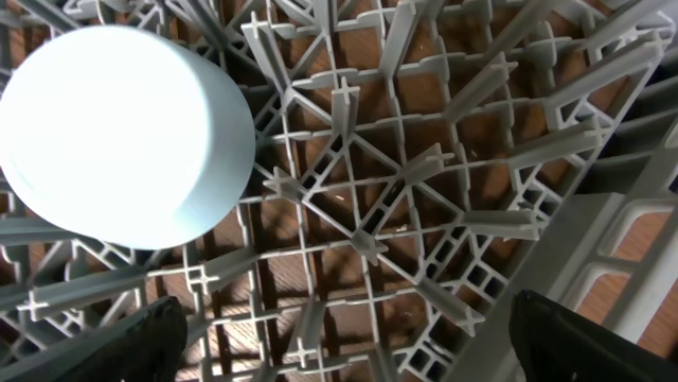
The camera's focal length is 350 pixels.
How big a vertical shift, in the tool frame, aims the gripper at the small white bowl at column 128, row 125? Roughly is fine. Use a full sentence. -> The up/down offset of the small white bowl from the tool axis, in the end effector's frame, is 3 centimetres up.
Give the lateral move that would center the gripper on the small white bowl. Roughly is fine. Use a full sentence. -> The arm's lateral step to align the jaws with the small white bowl is 9 centimetres to the left.
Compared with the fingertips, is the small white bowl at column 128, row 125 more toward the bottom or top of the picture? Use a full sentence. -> The small white bowl at column 128, row 125 is nearer the top of the picture than the fingertips.
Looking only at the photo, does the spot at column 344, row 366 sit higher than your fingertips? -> No.
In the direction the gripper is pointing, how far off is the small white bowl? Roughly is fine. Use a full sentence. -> Only counting the approach direction, the small white bowl is forward of the fingertip plane by 8 centimetres.
